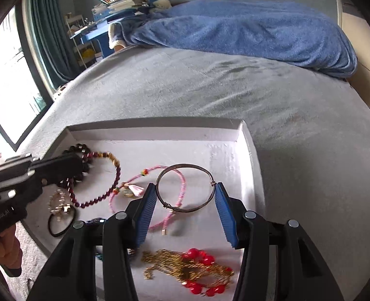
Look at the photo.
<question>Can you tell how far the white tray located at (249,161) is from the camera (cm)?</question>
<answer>13.2</answer>
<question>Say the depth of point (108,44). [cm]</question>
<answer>128.7</answer>
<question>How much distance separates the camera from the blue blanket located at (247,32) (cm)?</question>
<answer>47.3</answer>
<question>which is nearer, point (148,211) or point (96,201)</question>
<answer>point (148,211)</answer>
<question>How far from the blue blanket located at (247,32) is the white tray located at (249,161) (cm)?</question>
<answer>67.5</answer>
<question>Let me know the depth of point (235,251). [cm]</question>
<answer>10.3</answer>
